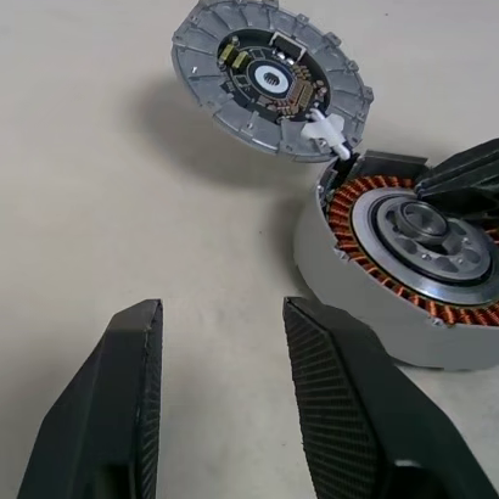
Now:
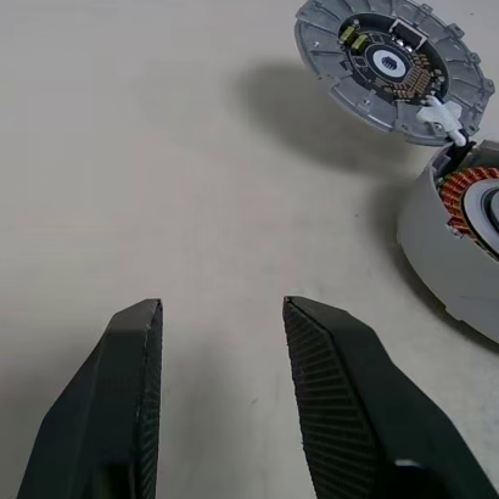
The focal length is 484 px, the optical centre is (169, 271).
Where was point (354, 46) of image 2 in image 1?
[235, 65]
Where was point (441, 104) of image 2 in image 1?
[324, 117]
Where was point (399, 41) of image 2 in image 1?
[280, 55]
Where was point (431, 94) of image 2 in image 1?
[315, 107]
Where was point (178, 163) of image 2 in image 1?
[66, 205]
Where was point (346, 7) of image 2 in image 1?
[223, 25]
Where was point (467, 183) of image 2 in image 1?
[355, 195]
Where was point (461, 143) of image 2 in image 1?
[346, 156]
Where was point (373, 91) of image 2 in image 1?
[256, 113]
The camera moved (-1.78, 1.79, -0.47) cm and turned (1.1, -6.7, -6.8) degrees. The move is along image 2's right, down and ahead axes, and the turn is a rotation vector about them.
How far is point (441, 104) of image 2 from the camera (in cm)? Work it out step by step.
Same point in image 1: (324, 117)
Lens distortion: small
Corrected for the turn = (324, 117) rotated by (-1.1, 6.7, 6.8) degrees = (406, 144)
Parallax in y = 144 - 104 = 40 px
Pixels from centre = 144 - 271 = -127 px
Depth = (focal length * move down - pixels from centre * move ahead) / parallax = (484 * 1.79 - (-127) * (-0.47)) / 40 = (866.36 - 59.69) / 40 = 806.67 / 40 = 20.2 cm
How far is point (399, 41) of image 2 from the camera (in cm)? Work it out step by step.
Same point in image 1: (280, 55)
Lens distortion: small
Corrected for the turn = (280, 55) rotated by (-1.1, 6.7, 6.8) degrees = (366, 77)
Parallax in y = 77 - 41 = 36 px
Pixels from centre = 77 - 271 = -194 px
Depth = (focal length * move down - pixels from centre * move ahead) / parallax = (484 * 1.79 - (-194) * (-0.47)) / 36 = (866.36 - 91.18) / 36 = 775.18 / 36 = 21.5 cm
